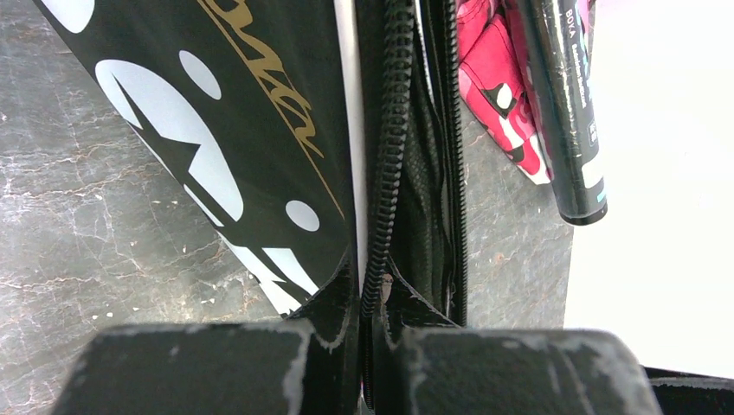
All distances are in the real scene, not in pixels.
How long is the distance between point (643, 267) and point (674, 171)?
169mm

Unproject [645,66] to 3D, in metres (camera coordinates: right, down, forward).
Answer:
(0.456, -0.239, 0.620)

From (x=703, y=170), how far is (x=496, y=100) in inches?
15.89

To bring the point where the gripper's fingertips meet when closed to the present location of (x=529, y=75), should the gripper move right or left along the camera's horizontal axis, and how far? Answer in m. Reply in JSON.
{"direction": "right", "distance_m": 0.176}

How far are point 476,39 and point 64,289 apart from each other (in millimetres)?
398

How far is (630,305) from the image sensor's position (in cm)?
65.9

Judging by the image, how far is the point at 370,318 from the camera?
0.08 metres

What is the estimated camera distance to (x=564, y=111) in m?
0.43

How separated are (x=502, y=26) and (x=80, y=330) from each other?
0.44 m

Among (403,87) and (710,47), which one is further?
(710,47)

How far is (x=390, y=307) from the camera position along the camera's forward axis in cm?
8.6

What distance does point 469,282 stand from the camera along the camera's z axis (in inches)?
18.89

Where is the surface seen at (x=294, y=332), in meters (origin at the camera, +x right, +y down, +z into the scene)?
(-0.007, 0.011, 0.034)

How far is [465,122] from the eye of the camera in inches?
17.00

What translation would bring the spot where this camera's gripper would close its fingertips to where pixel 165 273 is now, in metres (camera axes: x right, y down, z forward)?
(-0.134, 0.024, 0.095)

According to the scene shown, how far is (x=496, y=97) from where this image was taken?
42.9cm

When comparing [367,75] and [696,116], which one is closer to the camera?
[367,75]

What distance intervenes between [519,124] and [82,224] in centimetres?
44.7

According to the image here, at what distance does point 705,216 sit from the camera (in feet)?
1.90

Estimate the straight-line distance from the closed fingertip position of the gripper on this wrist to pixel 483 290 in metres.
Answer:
0.40

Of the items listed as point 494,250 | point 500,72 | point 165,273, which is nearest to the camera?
point 165,273

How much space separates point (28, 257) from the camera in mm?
199

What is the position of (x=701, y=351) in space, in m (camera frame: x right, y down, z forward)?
(0.525, 0.228, 0.592)

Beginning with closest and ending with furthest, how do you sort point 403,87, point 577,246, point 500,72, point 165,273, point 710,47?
1. point 403,87
2. point 165,273
3. point 500,72
4. point 710,47
5. point 577,246

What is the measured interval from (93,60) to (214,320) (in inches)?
7.01

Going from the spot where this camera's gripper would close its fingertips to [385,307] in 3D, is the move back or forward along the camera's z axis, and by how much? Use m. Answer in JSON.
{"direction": "back", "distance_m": 0.063}
